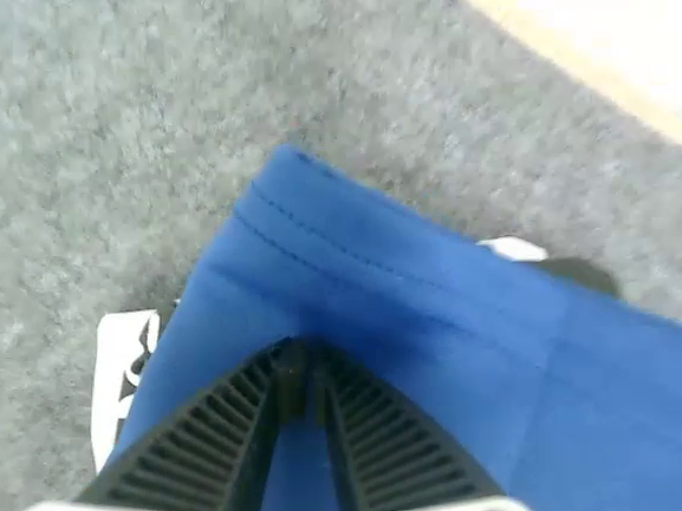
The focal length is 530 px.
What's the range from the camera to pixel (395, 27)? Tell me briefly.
Maybe 22.1 cm.

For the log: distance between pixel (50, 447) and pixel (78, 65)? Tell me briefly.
Roughly 13.6 cm.

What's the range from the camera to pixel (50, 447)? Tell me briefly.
Roughly 16.5 cm.

